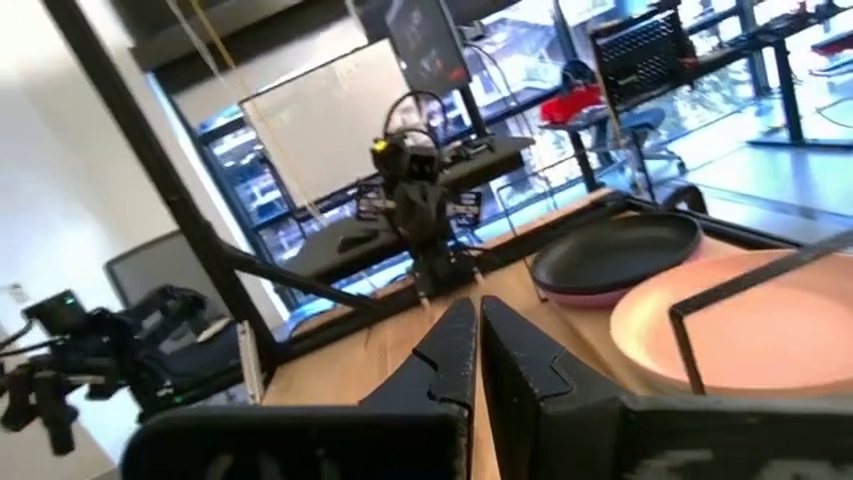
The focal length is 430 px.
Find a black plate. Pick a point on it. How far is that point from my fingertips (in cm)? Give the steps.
Where the fingertips would meet: pixel (478, 315), depth ≈ 10.9 cm
Black plate: pixel (615, 254), depth ≈ 54.7 cm
Forward = object depth - fingertip depth = 54.7 - 10.9 = 43.8 cm
Right of the fingertips ≈ 21.5 cm
Down from the fingertips ≈ -0.3 cm
Total distance = √(forward² + right² + down²) = √(43.8² + 21.5² + (-0.3)²) = 48.8 cm
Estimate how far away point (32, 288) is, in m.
2.310
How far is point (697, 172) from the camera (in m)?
3.198
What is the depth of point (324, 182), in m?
3.413
